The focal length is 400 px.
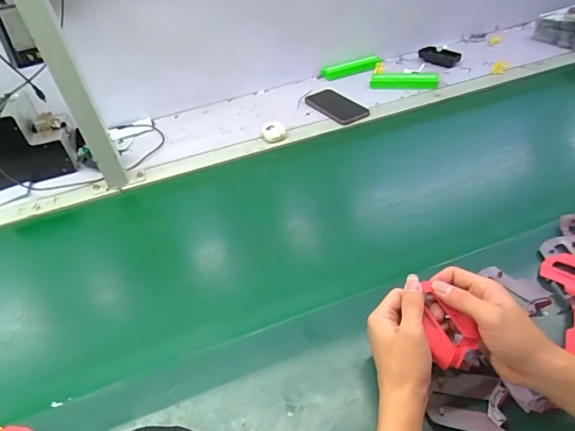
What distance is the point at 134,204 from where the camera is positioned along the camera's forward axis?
2.470ft

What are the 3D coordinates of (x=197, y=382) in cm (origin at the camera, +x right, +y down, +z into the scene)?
(-10.2, 19.1, 45.9)

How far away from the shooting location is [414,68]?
3.362 ft

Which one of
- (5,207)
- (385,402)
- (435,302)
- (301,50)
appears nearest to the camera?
(385,402)

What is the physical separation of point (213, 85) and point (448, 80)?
81.4cm

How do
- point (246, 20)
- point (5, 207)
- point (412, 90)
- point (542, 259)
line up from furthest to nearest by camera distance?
1. point (246, 20)
2. point (412, 90)
3. point (5, 207)
4. point (542, 259)

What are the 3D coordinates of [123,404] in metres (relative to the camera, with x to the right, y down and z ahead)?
(-0.183, 0.210, 0.448)

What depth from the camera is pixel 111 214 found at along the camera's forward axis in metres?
0.749

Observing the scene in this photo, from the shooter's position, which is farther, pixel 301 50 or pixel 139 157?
pixel 301 50

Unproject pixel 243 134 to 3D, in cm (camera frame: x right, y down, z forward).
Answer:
(-9.8, -18.0, 89.2)

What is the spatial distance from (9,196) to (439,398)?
80.8 centimetres

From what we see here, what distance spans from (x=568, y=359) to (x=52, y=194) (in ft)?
2.687

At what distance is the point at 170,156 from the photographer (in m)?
0.826

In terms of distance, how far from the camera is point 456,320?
0.392 m

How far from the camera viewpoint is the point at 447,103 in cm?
86.2

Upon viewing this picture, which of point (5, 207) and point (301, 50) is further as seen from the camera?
point (301, 50)

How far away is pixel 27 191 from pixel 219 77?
80.3 centimetres

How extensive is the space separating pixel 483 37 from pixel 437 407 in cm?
104.5

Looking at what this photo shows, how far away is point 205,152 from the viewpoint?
82.8cm

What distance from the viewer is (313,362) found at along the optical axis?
46.5 centimetres

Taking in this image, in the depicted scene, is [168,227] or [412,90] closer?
[168,227]

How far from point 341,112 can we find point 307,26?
0.450 m

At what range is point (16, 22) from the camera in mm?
568
